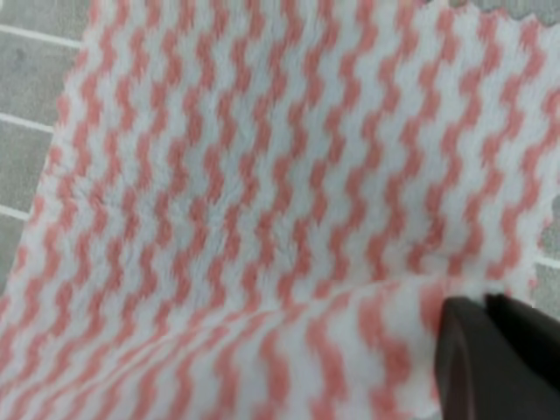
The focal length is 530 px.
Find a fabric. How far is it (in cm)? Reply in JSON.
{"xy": [262, 175], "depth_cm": 21.3}
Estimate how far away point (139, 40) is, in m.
0.229
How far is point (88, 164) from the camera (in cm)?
22.7
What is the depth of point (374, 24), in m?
0.212
